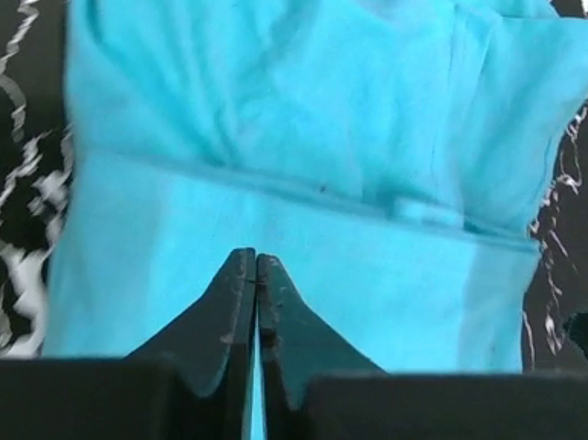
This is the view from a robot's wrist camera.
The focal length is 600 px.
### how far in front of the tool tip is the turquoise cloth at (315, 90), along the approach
Along where the gripper points, the separation between its tips and the turquoise cloth at (315, 90) is 0.11 metres.

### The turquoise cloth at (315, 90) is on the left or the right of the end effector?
The side of the gripper that the turquoise cloth at (315, 90) is on is the right.

